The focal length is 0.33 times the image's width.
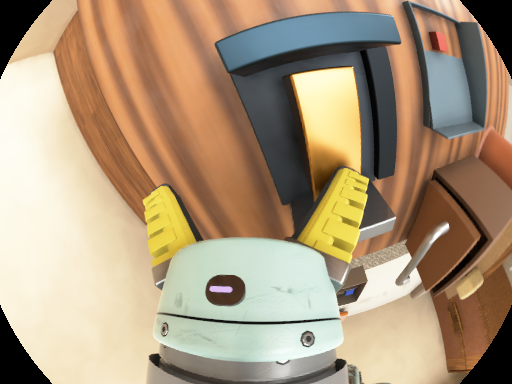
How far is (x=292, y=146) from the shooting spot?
0.494 ft

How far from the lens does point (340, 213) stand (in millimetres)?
69

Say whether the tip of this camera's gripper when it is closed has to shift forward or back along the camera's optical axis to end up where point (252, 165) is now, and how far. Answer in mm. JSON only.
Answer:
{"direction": "forward", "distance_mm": 67}

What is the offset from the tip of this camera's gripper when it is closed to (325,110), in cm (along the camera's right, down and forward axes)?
(4.3, -4.6, -3.4)

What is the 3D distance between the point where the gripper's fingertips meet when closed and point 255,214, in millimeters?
117

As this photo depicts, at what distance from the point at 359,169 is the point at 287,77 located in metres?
0.08

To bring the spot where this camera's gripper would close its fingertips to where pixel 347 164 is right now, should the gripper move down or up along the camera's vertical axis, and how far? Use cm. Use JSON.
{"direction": "up", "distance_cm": 1.8}

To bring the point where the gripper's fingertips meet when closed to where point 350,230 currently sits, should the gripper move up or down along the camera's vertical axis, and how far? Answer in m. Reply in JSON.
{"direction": "down", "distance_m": 0.017}

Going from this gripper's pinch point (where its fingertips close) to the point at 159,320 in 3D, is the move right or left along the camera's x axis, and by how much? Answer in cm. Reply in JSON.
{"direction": "left", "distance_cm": 2.5}

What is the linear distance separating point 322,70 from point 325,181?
7.4cm

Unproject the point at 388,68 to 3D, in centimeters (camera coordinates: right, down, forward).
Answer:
(11.2, -10.5, 8.3)

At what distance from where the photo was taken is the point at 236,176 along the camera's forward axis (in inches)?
7.69

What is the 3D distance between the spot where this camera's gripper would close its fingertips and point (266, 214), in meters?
0.12

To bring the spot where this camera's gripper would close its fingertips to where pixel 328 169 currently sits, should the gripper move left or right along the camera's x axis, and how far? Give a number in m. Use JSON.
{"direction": "right", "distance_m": 0.052}

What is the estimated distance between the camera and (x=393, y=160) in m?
0.14

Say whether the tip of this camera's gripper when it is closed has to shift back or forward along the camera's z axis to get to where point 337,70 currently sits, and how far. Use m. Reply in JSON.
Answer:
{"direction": "back", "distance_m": 0.050}

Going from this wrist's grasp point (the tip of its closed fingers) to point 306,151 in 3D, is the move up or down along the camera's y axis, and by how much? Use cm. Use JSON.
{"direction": "up", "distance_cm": 2.6}

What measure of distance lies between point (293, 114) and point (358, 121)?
0.05 m

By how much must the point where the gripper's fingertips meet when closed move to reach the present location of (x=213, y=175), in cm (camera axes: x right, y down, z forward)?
(-4.8, -1.9, 7.8)

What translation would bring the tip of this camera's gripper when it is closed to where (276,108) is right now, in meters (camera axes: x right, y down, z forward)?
(0.020, -0.070, 0.012)
